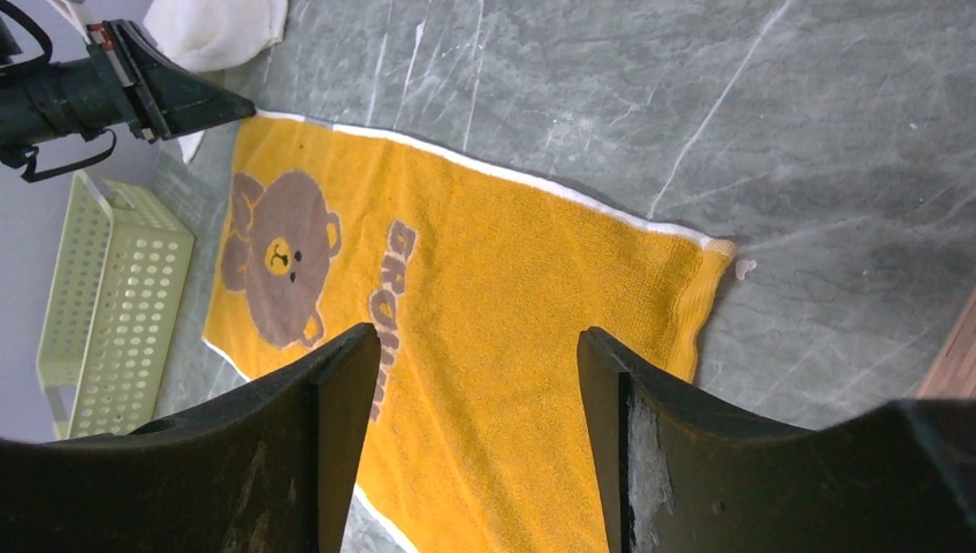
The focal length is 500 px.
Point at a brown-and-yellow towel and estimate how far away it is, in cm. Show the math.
Location: (388, 233)
Edge pixels: (379, 517), (495, 166)
Apparent size = √((495 − 379)² + (517 − 166)²) = 370 px
Real size ≈ 24.9 cm
Distance from the camera = focal length × real size ÷ apparent size = 500 × 24.9 ÷ 370 = 33.6 cm
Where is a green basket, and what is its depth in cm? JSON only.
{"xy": [127, 242], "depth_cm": 52.4}
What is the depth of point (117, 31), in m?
0.414
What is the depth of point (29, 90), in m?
0.405
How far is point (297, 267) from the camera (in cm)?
43.1
